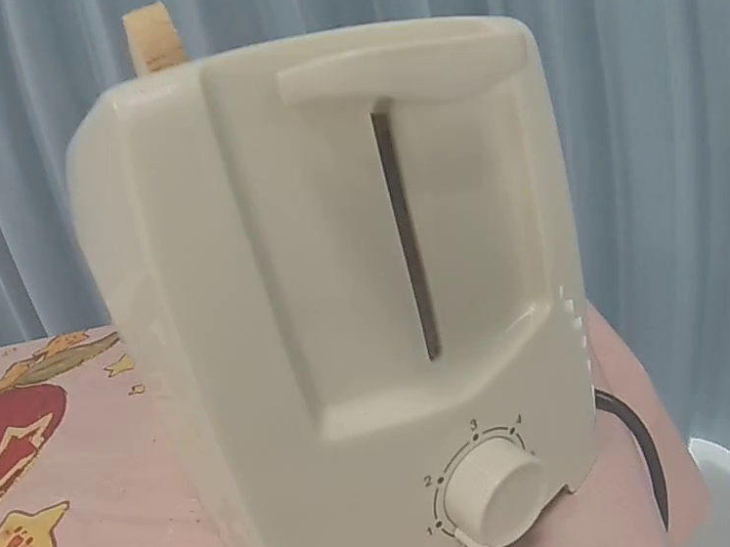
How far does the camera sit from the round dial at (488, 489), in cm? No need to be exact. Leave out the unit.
12
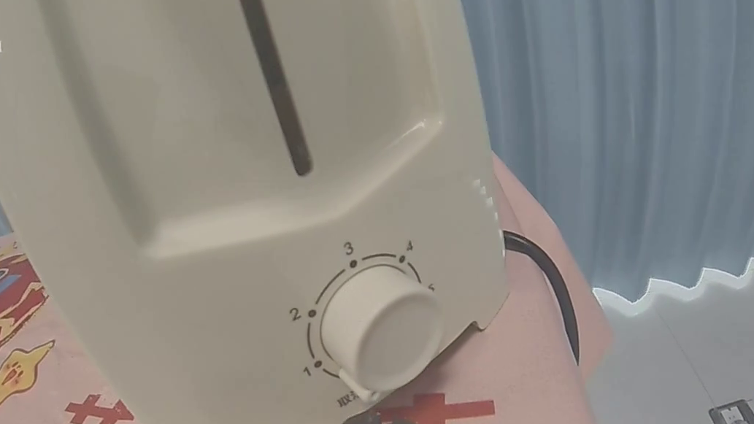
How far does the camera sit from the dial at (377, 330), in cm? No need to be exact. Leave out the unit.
8
